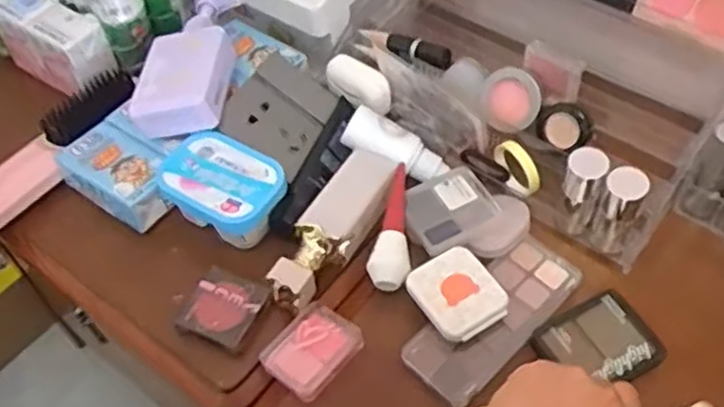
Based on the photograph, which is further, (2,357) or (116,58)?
(2,357)

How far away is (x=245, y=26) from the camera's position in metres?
0.64

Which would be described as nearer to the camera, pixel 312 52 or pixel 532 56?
pixel 532 56

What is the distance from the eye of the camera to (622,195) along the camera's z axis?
0.46m

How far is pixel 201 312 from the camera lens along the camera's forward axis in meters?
0.49

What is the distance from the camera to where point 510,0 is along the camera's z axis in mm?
599

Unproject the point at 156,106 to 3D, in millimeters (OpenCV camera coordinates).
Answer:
(-150, -71, 531)

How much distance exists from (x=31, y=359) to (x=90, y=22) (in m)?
0.62

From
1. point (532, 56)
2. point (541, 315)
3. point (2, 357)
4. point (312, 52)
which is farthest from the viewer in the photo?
point (2, 357)

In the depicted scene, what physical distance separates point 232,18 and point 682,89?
0.38 metres

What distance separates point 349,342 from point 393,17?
31.9 centimetres

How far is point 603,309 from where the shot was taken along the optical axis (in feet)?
1.57

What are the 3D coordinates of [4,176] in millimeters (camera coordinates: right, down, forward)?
(-272, -21, 554)

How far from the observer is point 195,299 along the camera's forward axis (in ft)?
1.65

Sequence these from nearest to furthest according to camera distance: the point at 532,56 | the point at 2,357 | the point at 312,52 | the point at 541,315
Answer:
the point at 541,315 < the point at 532,56 < the point at 312,52 < the point at 2,357

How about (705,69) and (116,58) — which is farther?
(116,58)

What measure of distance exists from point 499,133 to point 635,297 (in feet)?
0.53

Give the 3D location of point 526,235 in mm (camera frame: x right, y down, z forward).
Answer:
(116, 22, 512)

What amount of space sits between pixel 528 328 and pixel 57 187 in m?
0.38

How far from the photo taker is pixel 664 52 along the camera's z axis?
55.5cm

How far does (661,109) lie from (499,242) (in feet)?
0.59

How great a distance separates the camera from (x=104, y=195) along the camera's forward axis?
538 millimetres

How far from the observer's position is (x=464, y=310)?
1.522 feet
